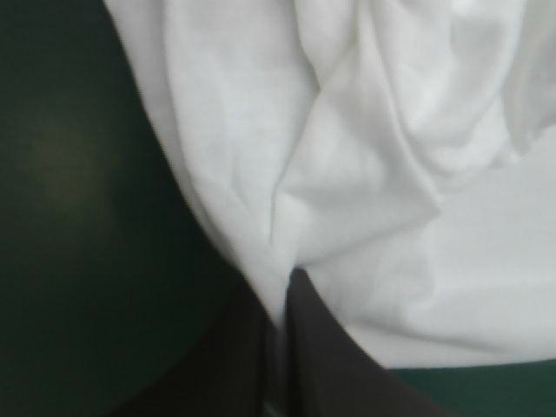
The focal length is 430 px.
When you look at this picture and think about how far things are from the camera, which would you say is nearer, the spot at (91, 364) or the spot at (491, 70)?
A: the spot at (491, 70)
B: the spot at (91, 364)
A
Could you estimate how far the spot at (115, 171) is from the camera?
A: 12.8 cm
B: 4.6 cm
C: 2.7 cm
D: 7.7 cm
A
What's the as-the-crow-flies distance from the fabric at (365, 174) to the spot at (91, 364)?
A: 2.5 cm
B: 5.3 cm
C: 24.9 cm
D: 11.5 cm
D
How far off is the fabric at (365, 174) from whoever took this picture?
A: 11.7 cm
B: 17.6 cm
A
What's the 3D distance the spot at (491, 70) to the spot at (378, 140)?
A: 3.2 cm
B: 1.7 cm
A
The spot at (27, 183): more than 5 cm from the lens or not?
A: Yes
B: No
A
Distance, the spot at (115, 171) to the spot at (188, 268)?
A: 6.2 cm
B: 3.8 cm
B
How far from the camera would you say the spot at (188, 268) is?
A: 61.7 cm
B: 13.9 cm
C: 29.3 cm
B
